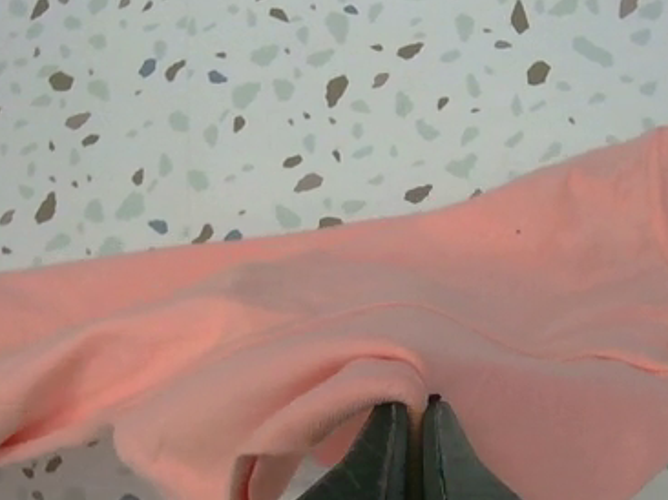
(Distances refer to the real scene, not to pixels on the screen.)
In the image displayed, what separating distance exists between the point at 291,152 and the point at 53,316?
19.0cm

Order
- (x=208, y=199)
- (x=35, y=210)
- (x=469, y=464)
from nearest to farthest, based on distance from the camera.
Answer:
(x=469, y=464), (x=208, y=199), (x=35, y=210)

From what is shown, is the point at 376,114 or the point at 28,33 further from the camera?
the point at 28,33

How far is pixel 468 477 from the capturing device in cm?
9.5

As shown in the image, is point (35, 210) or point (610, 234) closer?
point (610, 234)

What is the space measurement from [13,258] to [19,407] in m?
0.232

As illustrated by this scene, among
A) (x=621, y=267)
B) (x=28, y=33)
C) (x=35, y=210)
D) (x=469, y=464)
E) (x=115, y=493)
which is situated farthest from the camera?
(x=28, y=33)

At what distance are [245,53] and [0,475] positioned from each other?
341mm

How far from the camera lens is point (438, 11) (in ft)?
1.707

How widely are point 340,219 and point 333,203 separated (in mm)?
13

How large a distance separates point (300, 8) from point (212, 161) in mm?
131

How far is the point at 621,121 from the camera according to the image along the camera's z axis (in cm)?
46.1

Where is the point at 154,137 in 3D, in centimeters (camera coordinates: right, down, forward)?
(-12.8, -8.0, 55.0)

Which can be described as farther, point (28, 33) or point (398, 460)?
point (28, 33)

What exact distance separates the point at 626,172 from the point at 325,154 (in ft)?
0.669

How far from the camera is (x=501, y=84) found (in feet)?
1.611

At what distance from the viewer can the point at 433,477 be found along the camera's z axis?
9.8 centimetres

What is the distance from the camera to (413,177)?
19.19 inches

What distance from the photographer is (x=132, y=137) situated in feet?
1.819

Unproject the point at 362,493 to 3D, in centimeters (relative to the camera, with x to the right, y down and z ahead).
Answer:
(0.4, 3.1, 9.0)

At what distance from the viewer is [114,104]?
56.8cm

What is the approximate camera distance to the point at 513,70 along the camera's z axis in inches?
19.37

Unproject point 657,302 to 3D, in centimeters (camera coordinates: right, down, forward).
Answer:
(16.6, 2.6, 35.1)
